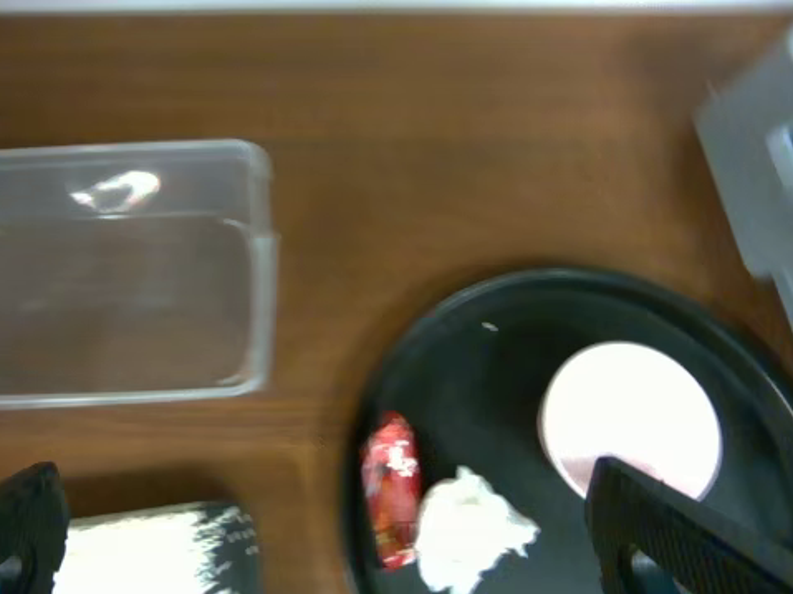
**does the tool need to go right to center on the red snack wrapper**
Yep

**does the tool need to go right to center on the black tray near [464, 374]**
Yep

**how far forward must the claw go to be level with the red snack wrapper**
About 0.227 m

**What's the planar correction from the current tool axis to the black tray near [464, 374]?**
0.108 m to the right and 0.175 m down

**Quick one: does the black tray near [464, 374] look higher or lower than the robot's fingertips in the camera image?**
Higher

